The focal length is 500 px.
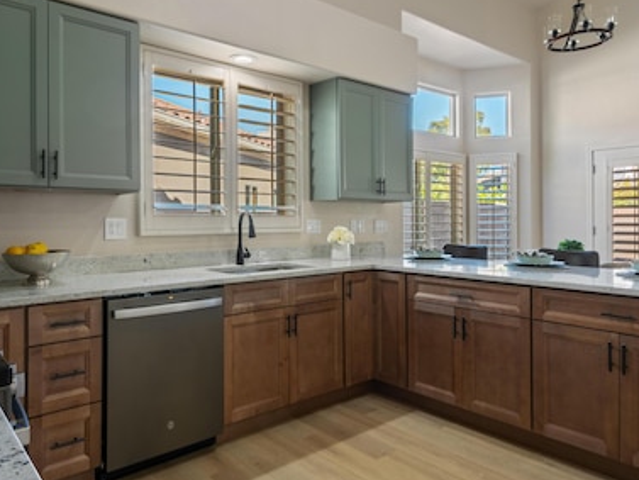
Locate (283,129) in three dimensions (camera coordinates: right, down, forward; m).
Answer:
(-0.28, -0.83, 3.78)

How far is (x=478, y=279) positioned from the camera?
291cm

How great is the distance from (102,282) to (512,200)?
5.15 meters

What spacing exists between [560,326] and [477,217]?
12.2ft

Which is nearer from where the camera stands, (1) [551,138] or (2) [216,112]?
(2) [216,112]

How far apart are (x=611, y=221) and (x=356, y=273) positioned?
387 cm

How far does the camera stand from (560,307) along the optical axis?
262 centimetres

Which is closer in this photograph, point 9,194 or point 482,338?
point 9,194

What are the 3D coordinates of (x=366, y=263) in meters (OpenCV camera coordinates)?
(0.32, 0.16, 3.52)

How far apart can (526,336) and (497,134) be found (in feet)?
13.6

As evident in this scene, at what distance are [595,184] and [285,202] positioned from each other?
4.03 m

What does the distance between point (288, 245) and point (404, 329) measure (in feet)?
3.49

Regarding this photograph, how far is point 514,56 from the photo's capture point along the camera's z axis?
19.3 ft

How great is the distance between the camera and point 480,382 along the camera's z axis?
2951 millimetres

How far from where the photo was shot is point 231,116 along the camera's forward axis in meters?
3.40

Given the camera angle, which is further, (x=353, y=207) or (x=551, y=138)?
(x=551, y=138)

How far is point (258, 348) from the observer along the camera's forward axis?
2.86 m

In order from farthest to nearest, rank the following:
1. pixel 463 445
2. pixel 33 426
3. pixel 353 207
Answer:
pixel 353 207, pixel 463 445, pixel 33 426

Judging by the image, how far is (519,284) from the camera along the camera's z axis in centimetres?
275

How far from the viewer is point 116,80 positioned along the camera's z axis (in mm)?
2510

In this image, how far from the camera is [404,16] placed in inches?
182

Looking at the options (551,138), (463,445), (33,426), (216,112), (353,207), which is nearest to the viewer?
(33,426)

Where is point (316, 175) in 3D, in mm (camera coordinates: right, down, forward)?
(-37, -503, 3908)
